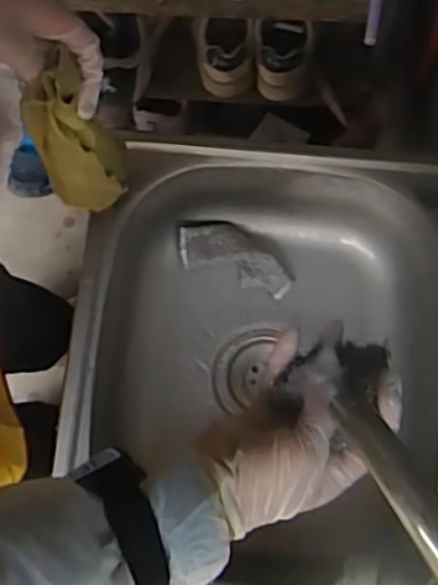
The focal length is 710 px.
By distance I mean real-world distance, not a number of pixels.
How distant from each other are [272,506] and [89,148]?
0.290 m

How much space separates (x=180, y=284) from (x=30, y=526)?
46.5 cm

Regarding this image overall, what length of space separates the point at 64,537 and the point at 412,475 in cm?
17.7

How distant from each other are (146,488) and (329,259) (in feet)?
1.521

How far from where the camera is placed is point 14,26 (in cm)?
41.6

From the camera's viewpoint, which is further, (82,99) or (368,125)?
(368,125)

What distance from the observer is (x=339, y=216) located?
0.781 meters

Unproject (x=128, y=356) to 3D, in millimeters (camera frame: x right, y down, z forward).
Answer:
(-102, 71, 803)

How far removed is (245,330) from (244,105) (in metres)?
0.389

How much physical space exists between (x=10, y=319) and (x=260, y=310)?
61.8 centimetres

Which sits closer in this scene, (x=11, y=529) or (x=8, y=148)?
(x=11, y=529)

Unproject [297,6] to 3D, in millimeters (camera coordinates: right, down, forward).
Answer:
(89, -323, 787)

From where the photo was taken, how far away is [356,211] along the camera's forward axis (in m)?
0.770

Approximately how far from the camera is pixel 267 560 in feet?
2.250

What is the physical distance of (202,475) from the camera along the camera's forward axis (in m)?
0.397

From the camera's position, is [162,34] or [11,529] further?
[162,34]

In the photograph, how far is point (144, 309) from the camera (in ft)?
2.645

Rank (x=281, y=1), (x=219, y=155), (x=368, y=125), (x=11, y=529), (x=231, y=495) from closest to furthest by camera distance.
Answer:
(x=11, y=529) < (x=231, y=495) < (x=219, y=155) < (x=281, y=1) < (x=368, y=125)

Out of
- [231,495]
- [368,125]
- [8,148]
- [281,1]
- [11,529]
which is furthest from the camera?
[8,148]

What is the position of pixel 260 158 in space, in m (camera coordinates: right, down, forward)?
(0.041, -0.133, 0.697)

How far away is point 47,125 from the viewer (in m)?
0.507

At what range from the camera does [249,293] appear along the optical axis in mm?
818

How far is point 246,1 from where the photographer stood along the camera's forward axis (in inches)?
31.45
